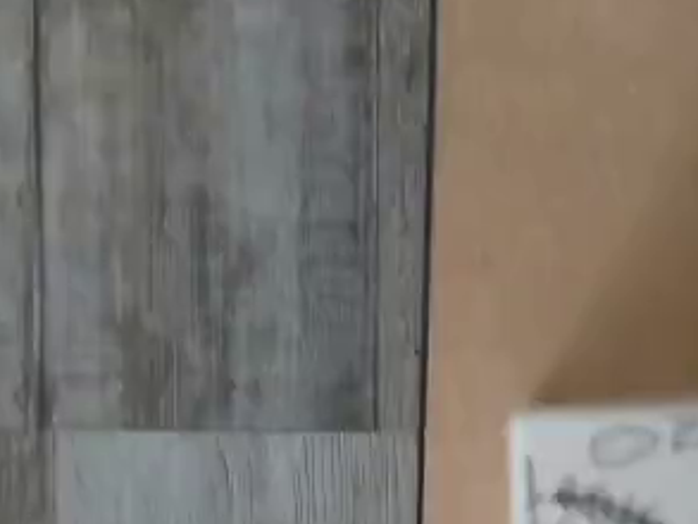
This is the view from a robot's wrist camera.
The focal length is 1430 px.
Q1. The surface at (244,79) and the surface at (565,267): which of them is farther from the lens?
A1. The surface at (244,79).

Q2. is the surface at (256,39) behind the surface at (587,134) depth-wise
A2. Yep.

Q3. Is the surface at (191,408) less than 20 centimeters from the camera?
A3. Nope.

